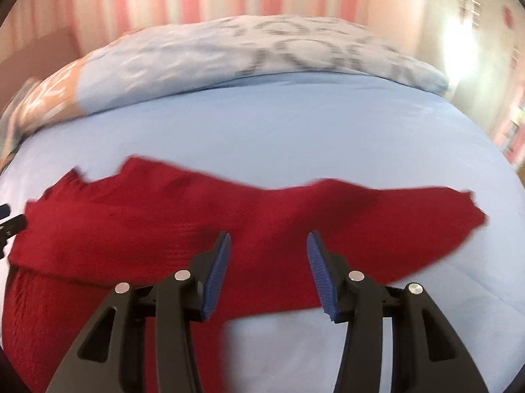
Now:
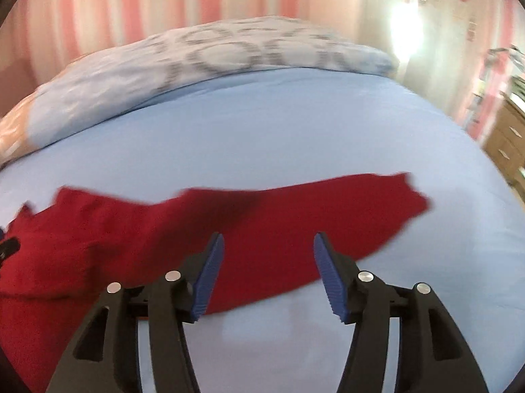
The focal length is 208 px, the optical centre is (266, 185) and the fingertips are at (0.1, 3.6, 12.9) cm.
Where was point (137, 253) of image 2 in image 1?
[260, 241]
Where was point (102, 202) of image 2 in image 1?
[194, 179]
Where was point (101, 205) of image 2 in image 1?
[194, 183]
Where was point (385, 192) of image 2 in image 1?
[456, 205]
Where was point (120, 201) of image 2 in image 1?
[222, 181]
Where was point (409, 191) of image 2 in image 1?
[472, 207]
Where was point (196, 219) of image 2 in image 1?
[327, 210]
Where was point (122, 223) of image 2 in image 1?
[231, 206]
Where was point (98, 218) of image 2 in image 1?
[193, 196]
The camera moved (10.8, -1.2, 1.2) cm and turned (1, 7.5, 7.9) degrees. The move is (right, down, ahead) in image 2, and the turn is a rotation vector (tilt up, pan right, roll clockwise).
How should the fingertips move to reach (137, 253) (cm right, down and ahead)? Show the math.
In image 1: (260, 241)
Lens distortion: too large to triangulate
Depth by eye ≈ 17.4 cm
Right of the camera ≈ -13.2 cm
Down from the camera ≈ 6.9 cm
From the fingertips = (right, down, depth) − fingertips = (-13.2, 6.9, 17.4) − (0.1, 3.6, 12.9) = (-13.3, 3.3, 4.5) cm
Between the fingers? no
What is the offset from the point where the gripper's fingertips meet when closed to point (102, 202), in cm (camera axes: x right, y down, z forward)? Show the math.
In image 1: (194, 179)
Lens distortion: too large to triangulate
Depth by eye ≈ 22.1 cm
Right of the camera ≈ -22.8 cm
Down from the camera ≈ 2.5 cm
From the fingertips = (right, down, depth) − fingertips = (-22.8, 2.5, 22.1) − (0.1, 3.6, 12.9) = (-22.9, -1.1, 9.2) cm
Between the fingers? no
